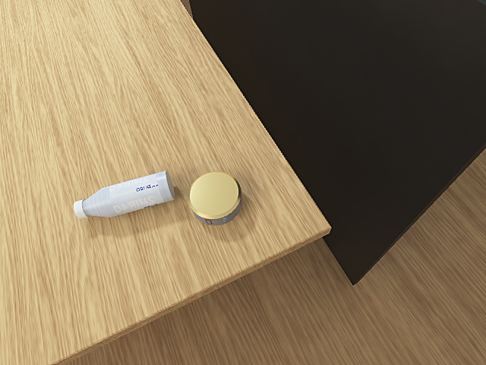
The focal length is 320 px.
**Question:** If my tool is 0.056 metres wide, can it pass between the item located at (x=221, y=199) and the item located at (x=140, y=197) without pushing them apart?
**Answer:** nope

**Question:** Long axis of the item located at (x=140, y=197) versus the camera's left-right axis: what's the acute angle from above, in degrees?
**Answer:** 15

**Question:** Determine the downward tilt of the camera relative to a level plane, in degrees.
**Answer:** 60

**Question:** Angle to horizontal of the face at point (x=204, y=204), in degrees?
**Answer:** 0

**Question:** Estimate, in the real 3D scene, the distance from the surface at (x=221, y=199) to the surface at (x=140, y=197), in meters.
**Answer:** 0.128

